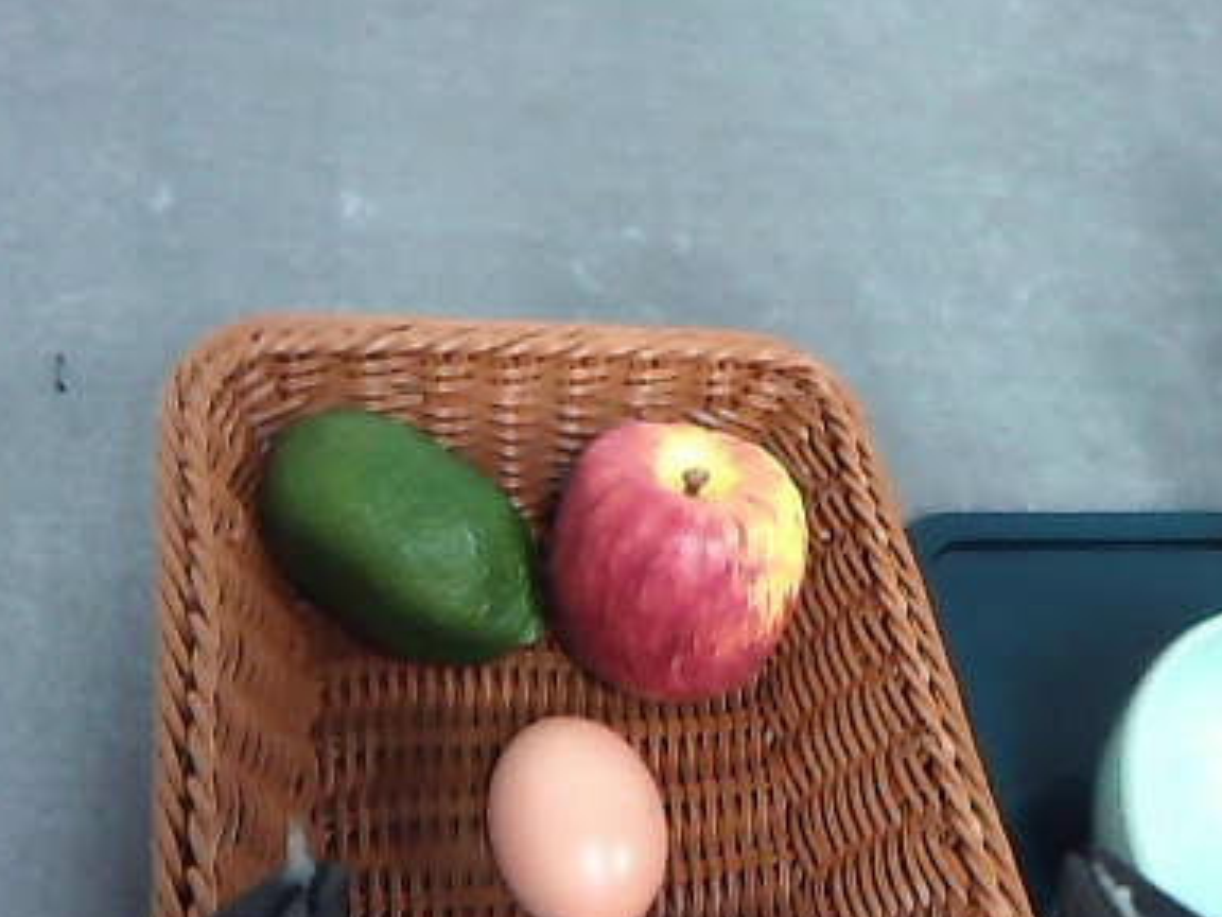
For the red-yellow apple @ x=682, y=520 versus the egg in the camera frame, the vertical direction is up.
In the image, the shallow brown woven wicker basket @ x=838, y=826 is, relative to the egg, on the right.
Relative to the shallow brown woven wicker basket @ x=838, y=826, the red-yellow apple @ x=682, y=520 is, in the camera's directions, 42 millimeters to the left, 83 millimeters up and 25 millimeters back.
